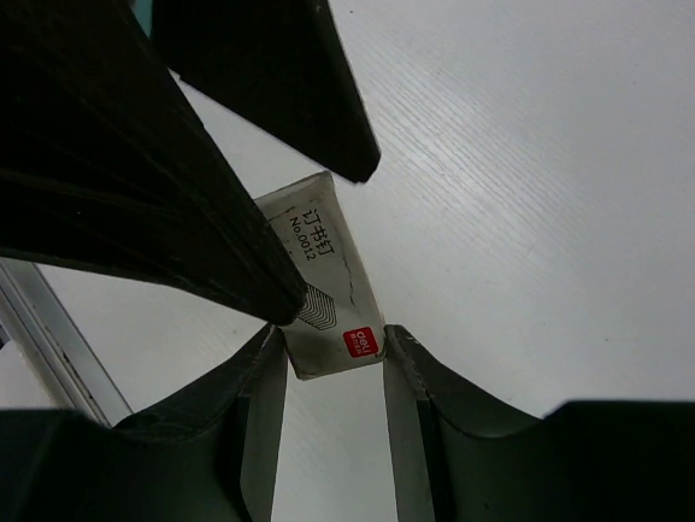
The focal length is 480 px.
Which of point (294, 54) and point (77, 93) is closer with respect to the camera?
point (77, 93)

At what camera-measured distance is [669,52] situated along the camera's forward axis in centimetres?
31.0

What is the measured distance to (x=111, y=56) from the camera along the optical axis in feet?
0.222

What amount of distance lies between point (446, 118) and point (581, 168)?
3.77 inches

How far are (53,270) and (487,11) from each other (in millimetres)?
411

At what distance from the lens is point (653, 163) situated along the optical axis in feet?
0.989

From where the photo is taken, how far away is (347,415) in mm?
323

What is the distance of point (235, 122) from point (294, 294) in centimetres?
31.5

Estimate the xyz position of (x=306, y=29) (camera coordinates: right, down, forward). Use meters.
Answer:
(-0.011, -0.059, 0.122)

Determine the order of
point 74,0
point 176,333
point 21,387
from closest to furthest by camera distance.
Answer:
point 74,0 < point 176,333 < point 21,387

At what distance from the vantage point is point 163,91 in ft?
0.245

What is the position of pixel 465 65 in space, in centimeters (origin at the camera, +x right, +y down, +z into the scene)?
(8.5, -14.0, 34.3)

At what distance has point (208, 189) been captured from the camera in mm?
85

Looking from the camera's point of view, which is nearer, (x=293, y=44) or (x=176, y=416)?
(x=176, y=416)

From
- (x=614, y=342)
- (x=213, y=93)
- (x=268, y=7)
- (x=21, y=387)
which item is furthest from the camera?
(x=21, y=387)

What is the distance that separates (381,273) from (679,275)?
0.598ft

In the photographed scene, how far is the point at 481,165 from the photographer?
32.8 centimetres

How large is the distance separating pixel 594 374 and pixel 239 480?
273 millimetres

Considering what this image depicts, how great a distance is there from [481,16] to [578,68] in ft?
0.260

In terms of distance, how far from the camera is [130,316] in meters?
0.381

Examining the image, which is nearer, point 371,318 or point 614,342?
point 371,318

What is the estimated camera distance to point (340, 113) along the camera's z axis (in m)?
0.136

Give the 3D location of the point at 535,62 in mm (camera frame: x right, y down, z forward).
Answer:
(130, -137, 331)
